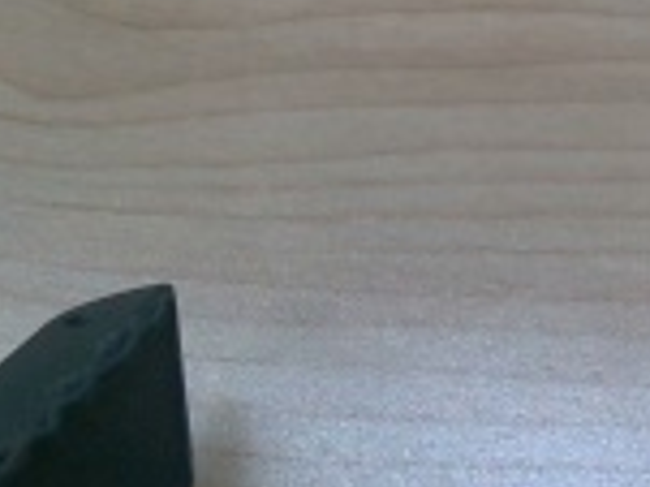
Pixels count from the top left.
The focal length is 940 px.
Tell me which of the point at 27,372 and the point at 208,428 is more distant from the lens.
The point at 208,428.
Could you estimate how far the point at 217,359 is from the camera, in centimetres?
About 11.5 cm.
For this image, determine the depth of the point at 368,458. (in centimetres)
About 10.5 cm.
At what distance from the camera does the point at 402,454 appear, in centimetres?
About 10.5 cm.
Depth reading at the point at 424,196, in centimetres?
About 12.2 cm.
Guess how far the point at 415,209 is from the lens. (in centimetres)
About 12.1 cm.
